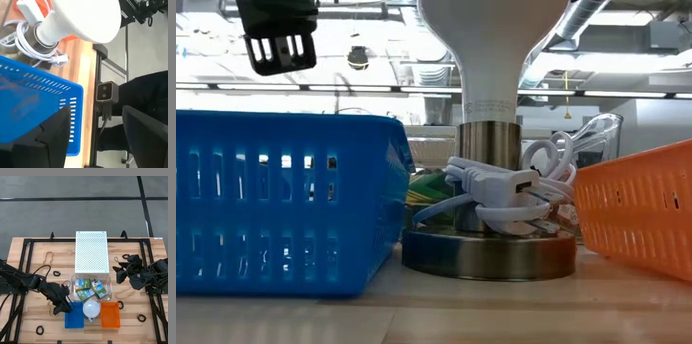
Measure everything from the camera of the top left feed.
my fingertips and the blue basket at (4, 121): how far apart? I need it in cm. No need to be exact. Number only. 17
